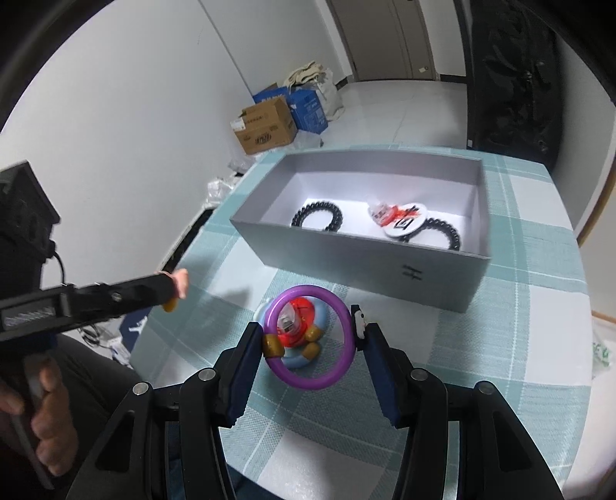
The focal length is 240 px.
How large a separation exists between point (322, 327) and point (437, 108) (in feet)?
5.456

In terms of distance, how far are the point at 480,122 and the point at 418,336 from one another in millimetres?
454

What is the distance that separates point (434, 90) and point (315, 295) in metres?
2.126

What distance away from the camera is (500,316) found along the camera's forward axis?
126 mm

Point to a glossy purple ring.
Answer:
(310, 337)

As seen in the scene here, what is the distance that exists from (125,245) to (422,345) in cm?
107.2

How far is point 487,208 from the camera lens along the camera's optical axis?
4.28 inches

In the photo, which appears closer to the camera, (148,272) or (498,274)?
(498,274)

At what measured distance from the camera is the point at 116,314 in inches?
3.85

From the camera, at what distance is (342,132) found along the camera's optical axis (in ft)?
3.981

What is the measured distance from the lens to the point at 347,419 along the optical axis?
0.125 meters

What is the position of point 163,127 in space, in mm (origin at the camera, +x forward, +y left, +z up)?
(743, 657, 607)

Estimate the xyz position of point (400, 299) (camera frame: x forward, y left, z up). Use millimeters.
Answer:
(161, -62, -24)

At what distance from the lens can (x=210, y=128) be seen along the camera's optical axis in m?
0.945

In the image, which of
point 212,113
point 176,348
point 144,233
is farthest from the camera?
point 212,113

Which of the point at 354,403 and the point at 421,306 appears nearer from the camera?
the point at 354,403

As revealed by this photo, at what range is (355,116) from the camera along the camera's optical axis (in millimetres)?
1317

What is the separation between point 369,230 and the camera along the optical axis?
0.206m
